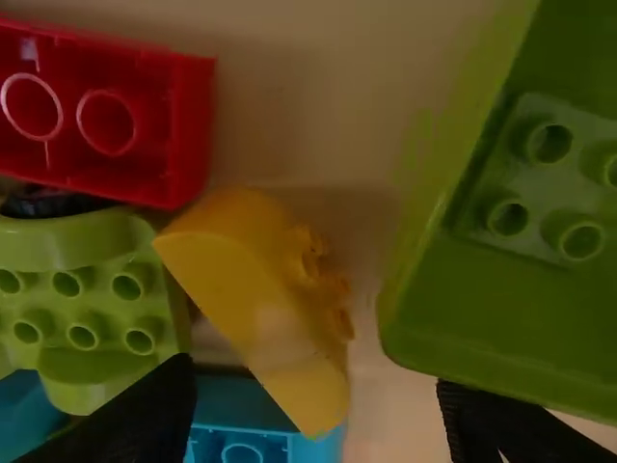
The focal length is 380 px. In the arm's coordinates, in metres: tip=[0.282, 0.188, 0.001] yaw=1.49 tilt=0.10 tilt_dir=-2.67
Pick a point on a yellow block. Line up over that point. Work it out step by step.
Yellow block: pixel (249, 265)
Spot straight below the gripper: (318, 371)
Offset right in the picture ≈ -0.014 m
Offset up in the picture ≈ 0.033 m
Picture right, in the arm's axes = (cos(yaw), sin(yaw)) = (cos(1.49), sin(1.49)) = (0.081, 0.997)
Picture up, in the arm's axes = (-sin(yaw), cos(yaw)) = (-0.997, 0.081)
Move = offset right × picture right + offset up × picture up = -0.014 × (0.081, 0.997) + 0.033 × (-0.997, 0.081) = (-0.034, -0.011) m
Target = tip + move = (0.282, 0.188) + (-0.034, -0.011) = (0.248, 0.177) m
Length of the move = √((-0.034)² + (-0.011)²) = 0.036 m
Lined up to begin with (within 0.02 m)? 0.036 ≥ 0.02, so no
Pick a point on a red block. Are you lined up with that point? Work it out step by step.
Red block: pixel (108, 120)
Spot straight below the gripper: (318, 371)
Offset right in the picture ≈ -0.045 m
Offset up in the picture ≈ 0.061 m
Picture right, in the arm's axes = (cos(yaw), sin(yaw)) = (cos(1.49), sin(1.49)) = (0.081, 0.997)
Picture up, in the arm's axes = (-sin(yaw), cos(yaw)) = (-0.997, 0.081)
Move = offset right × picture right + offset up × picture up = -0.045 × (0.081, 0.997) + 0.061 × (-0.997, 0.081) = (-0.064, -0.040) m
Target = tip + move = (0.282, 0.188) + (-0.064, -0.040) = (0.218, 0.148) m
Length of the move = √((-0.064)² + (-0.040)²) = 0.075 m
Lined up (within 0.02 m)? 0.075 ≥ 0.02, so no
